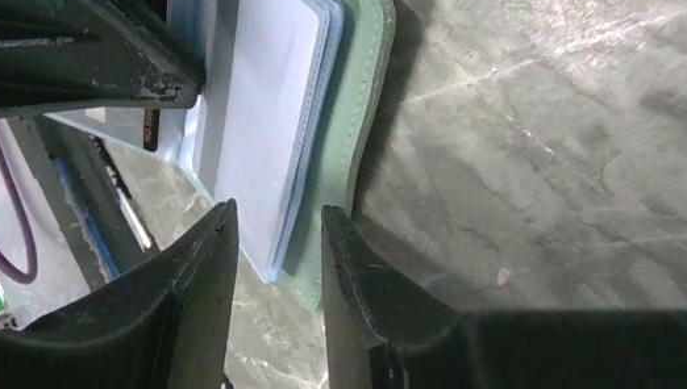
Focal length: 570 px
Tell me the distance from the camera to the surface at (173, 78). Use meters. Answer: 0.166
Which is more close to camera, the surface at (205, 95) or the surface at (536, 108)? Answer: surface at (536, 108)
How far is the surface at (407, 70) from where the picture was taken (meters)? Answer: 0.125
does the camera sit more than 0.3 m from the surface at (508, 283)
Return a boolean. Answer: false
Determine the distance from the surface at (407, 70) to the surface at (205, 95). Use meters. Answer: 0.076
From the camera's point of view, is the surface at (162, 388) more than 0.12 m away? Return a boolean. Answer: false
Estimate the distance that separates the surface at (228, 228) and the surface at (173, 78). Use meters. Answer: 0.062
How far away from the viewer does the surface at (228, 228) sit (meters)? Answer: 0.128
